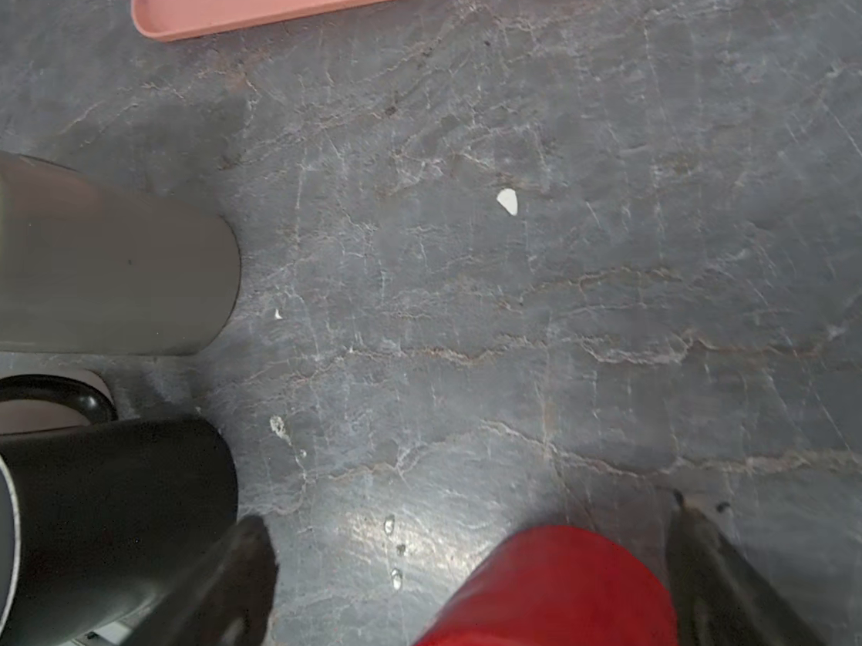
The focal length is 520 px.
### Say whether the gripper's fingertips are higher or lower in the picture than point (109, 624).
Higher.

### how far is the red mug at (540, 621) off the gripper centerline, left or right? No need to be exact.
0.02 m right.

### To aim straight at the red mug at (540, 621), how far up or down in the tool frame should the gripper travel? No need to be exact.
0.06 m down.

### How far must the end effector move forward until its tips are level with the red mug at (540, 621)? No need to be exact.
0.02 m.

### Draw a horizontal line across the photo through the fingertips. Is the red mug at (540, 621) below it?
Yes.

